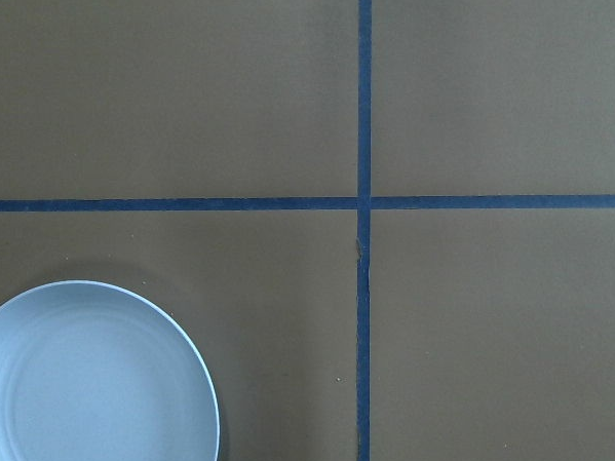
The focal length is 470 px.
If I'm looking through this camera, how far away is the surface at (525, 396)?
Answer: about 37.0 centimeters
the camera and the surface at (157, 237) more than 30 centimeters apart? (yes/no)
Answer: yes
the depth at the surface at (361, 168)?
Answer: about 38.6 centimeters
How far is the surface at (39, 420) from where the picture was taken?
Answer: about 40.3 centimeters
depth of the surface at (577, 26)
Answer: about 37.4 centimeters
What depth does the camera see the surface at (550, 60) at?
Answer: about 37.5 centimeters
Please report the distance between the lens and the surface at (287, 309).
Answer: about 39.0 centimeters
